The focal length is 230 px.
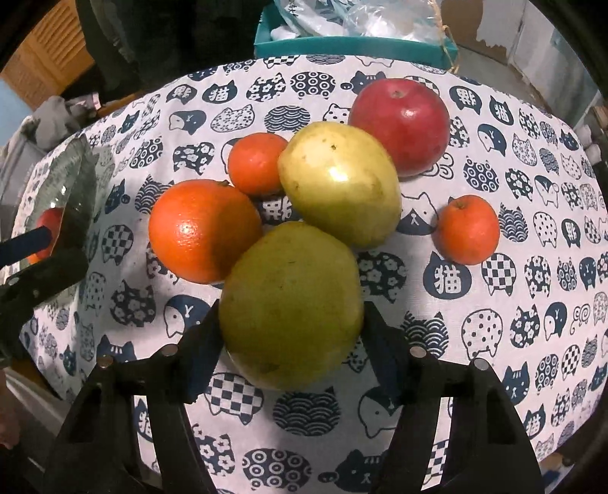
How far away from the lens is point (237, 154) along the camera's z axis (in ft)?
0.44

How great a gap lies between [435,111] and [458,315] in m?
0.13

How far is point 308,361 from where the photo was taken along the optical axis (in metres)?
0.08

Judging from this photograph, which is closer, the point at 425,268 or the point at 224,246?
the point at 224,246

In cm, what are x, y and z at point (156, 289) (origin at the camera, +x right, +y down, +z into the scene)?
(-10.1, 3.2, 15.1)

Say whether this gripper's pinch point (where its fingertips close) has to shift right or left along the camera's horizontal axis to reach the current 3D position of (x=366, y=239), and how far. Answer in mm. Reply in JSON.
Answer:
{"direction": "right", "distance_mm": 37}

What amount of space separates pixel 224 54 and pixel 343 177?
2.113 ft

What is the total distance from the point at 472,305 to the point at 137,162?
29.7 cm

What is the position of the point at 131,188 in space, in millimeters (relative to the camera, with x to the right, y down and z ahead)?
(-142, -50, 166)

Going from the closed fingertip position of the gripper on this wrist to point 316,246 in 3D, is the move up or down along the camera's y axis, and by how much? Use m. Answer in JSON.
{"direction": "up", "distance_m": 0.036}

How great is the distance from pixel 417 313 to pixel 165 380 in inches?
5.56

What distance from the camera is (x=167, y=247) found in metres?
0.10

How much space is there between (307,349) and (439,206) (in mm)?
144

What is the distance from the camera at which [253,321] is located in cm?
7.9

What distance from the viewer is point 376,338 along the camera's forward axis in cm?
8.5

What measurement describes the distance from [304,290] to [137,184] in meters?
0.18

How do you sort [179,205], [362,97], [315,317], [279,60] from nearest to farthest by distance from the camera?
1. [315,317]
2. [179,205]
3. [362,97]
4. [279,60]

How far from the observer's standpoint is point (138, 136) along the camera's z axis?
0.19 metres

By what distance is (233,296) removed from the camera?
8.6 cm

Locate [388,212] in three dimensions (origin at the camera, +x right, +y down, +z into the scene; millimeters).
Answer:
(48, -17, 110)

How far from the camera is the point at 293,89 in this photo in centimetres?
18.4

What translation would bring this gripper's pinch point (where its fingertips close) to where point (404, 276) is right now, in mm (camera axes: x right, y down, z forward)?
(71, -17, 11)

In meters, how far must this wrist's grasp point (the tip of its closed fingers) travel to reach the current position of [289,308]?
0.05

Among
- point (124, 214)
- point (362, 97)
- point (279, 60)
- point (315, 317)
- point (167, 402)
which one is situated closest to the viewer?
point (167, 402)

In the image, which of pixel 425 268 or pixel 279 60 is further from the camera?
pixel 279 60

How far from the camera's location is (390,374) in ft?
0.22

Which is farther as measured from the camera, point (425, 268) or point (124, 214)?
point (124, 214)
